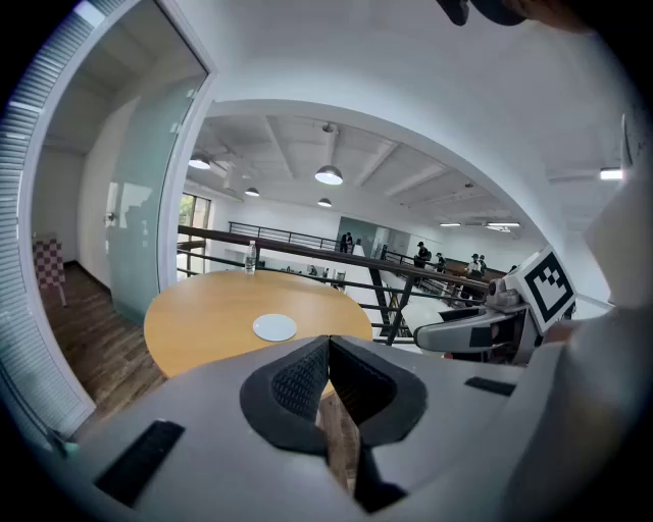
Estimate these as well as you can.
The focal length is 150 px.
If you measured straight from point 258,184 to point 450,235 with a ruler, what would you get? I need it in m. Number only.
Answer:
9.53
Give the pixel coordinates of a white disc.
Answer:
273,327
